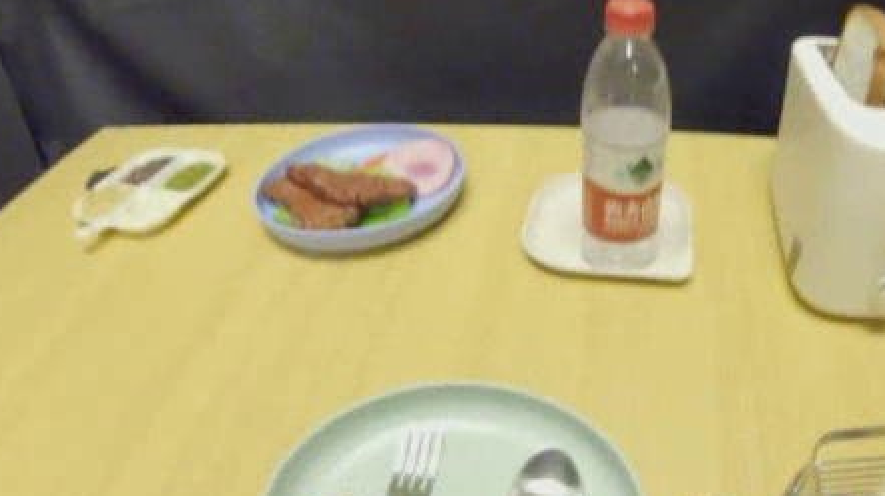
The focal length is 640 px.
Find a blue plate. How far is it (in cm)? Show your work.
Location: (365, 144)
Edge pixels: (259, 215), (466, 163)
Size in pixels = √((466 - 259)² + (215 - 163)²) = 213 px
True size ≈ 20.4 cm
Distance = focal length · true size / size in pixels = 640 · 20.4 / 213 = 61.3 cm
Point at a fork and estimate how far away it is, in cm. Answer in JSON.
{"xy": [419, 457], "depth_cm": 33.8}
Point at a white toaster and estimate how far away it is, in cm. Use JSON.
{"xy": [880, 174], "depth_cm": 35.0}
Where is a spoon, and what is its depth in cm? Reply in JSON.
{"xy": [543, 487], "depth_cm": 31.8}
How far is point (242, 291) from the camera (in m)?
0.484
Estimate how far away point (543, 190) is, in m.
0.587
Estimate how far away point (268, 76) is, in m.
0.803
